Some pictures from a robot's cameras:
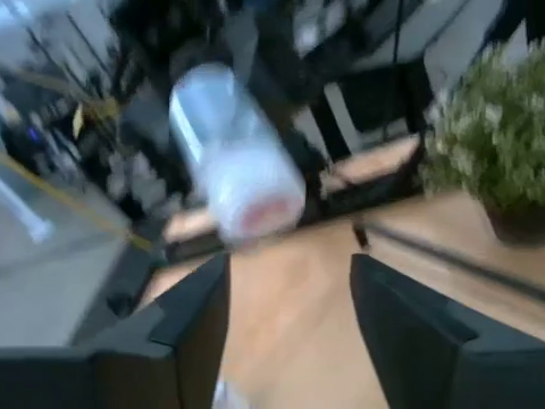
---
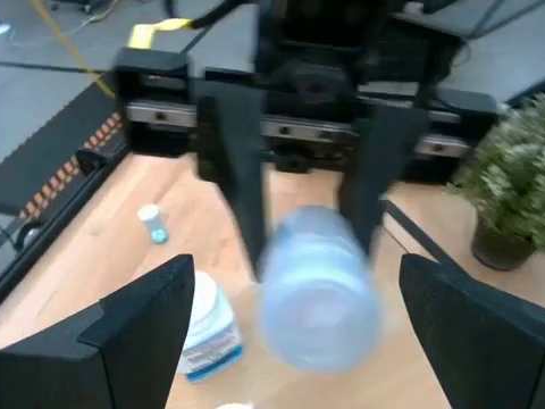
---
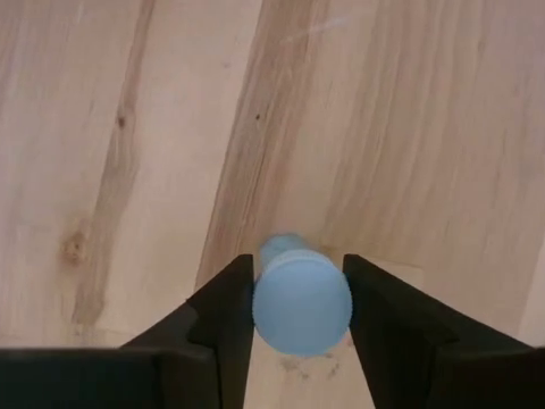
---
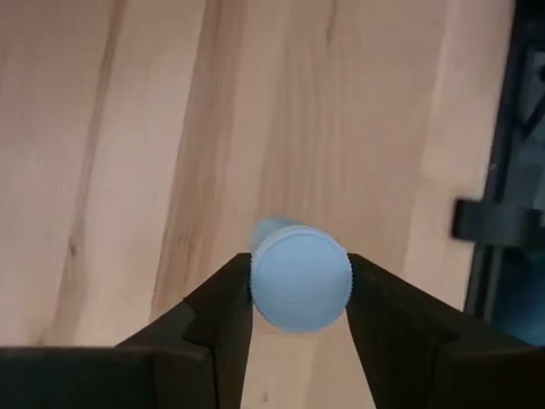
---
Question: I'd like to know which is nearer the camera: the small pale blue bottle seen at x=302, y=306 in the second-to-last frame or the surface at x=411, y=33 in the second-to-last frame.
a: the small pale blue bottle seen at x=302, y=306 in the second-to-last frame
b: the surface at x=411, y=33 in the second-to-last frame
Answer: a: the small pale blue bottle seen at x=302, y=306 in the second-to-last frame

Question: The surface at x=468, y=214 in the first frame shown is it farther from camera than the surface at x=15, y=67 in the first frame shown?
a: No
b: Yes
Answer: a: No

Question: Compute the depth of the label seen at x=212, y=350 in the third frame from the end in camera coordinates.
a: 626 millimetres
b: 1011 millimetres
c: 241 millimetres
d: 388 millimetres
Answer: c: 241 millimetres

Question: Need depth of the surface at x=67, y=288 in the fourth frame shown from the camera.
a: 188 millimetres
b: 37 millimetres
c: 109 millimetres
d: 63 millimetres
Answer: a: 188 millimetres

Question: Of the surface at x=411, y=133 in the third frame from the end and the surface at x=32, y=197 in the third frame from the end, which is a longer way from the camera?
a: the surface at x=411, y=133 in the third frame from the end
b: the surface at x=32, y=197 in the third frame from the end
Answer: b: the surface at x=32, y=197 in the third frame from the end

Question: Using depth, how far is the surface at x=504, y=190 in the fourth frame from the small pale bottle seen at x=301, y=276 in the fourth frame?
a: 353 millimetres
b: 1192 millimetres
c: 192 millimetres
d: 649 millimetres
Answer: c: 192 millimetres

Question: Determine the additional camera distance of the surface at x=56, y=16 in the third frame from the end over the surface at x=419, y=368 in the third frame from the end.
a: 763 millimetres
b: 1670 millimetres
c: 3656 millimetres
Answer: c: 3656 millimetres

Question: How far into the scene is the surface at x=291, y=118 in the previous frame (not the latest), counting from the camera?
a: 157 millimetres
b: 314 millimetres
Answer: a: 157 millimetres

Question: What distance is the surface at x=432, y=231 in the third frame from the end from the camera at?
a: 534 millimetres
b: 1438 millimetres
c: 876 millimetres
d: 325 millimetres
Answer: a: 534 millimetres

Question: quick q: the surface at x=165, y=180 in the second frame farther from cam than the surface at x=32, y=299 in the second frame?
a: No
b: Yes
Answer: b: Yes

